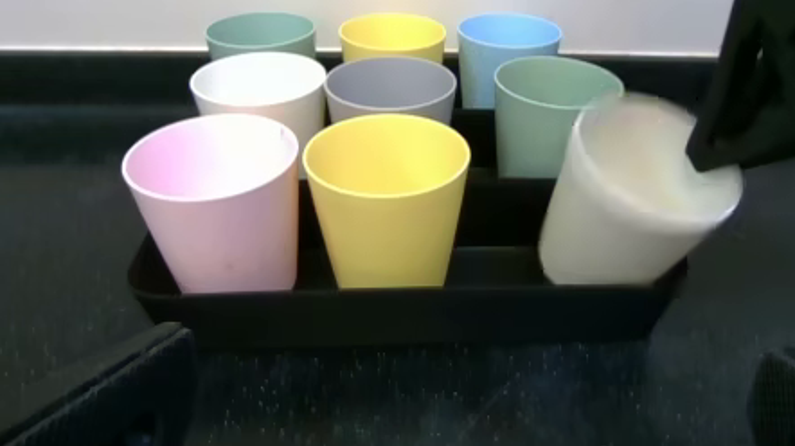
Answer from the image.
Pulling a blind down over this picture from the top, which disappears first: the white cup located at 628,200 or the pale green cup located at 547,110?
the pale green cup
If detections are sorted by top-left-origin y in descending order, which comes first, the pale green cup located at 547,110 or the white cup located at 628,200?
the white cup
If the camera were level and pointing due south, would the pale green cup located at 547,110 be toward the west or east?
west
